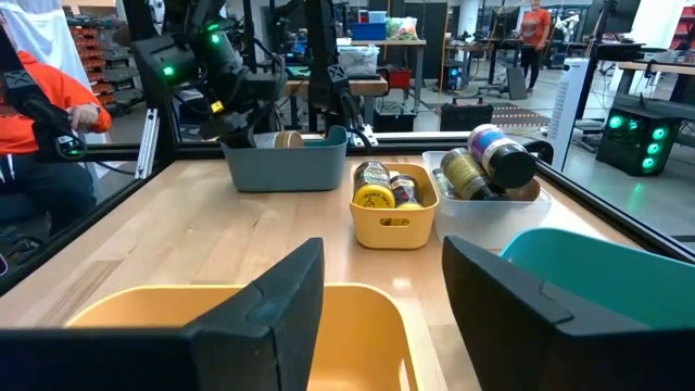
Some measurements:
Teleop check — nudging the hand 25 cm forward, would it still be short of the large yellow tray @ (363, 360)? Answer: No.
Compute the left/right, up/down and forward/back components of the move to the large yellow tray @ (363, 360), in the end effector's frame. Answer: 0.1 cm to the right, 15.2 cm down and 10.7 cm forward.
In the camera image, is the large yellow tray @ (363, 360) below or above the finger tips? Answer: Below.
